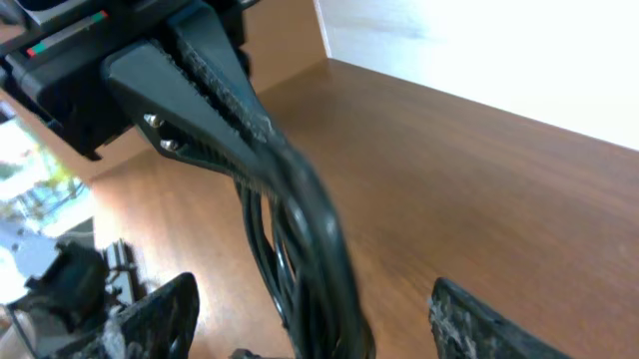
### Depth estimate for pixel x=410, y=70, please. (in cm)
~81.2 cm

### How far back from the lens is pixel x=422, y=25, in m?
~0.713 m

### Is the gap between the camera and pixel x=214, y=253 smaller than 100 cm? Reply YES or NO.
YES

